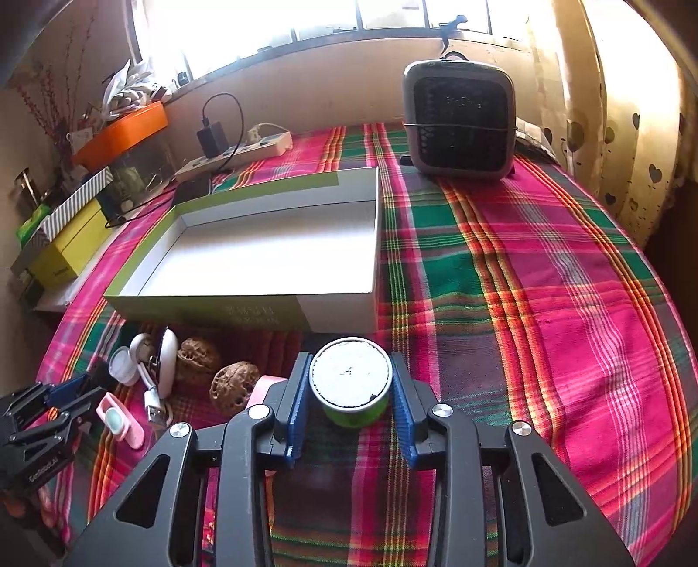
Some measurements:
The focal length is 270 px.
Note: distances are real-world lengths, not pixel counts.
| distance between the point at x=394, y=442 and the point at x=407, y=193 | 0.22 m |
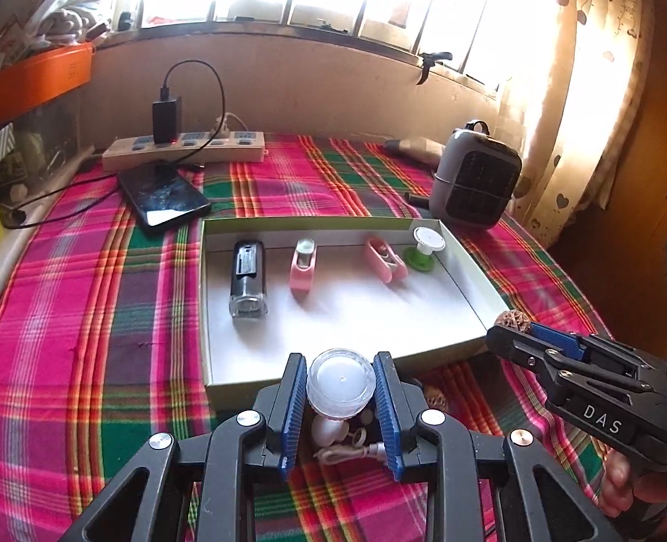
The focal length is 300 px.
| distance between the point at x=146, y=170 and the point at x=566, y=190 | 1.08 m |
